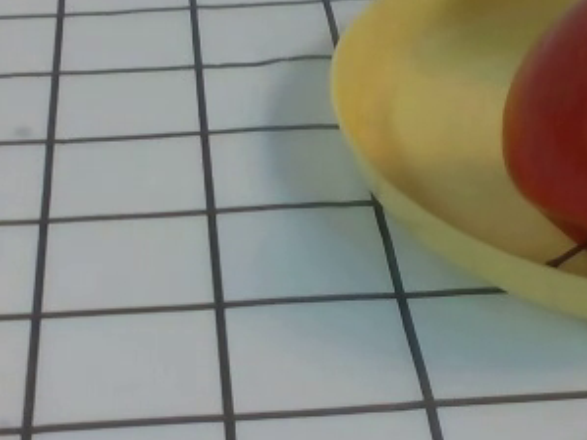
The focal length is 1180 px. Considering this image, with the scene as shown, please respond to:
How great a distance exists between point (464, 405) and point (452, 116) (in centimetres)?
11.3

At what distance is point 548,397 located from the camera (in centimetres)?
27.7

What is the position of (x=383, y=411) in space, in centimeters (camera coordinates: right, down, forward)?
(2.1, 4.4, 27.3)

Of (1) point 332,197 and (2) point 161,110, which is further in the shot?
(2) point 161,110

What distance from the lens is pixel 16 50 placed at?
0.396 meters

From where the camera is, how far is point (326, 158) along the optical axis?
0.349 m

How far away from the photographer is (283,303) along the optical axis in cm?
30.1

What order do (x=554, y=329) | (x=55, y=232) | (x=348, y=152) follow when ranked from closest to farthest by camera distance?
(x=554, y=329)
(x=55, y=232)
(x=348, y=152)

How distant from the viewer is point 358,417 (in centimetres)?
27.2

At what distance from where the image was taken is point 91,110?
368mm

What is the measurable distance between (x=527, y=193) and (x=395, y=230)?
45 mm

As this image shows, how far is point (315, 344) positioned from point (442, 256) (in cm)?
4.7

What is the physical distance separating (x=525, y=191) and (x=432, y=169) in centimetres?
5.4

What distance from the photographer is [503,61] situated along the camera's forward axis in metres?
0.382

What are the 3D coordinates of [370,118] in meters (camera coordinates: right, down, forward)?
(0.022, -0.030, 0.354)

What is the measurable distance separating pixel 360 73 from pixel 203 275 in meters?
0.090

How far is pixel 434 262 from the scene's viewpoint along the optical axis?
12.30 inches

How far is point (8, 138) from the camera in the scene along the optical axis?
35.7cm

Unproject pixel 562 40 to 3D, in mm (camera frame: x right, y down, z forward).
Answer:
(60, -40, 276)

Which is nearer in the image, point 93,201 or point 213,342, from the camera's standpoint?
point 213,342

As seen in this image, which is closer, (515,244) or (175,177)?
(515,244)

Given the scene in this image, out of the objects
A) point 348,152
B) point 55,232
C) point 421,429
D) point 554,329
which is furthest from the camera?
point 348,152

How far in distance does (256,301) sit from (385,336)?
0.113 ft
